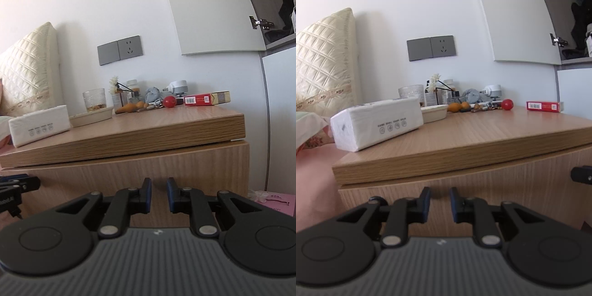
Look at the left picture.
The distance between the lens and the shallow dish at (92,117) is 0.39 m.
Measured from the camera, pixel (118,95) is 0.56 m away.
Seen from the camera, the pink packet at (277,201) lies at a depth of 0.41 m.
Between pixel (132,52) and pixel (221,170), the one closer to the camera is pixel (221,170).
How much farther pixel (230,79) is than pixel (34,210) from the camera: 0.31 m.
Pixel (231,84) appears at a camera distance of 0.55 m.
The straight-line distance between the pink packet at (277,201) and the shallow dish at (92,117) is 0.61 m.
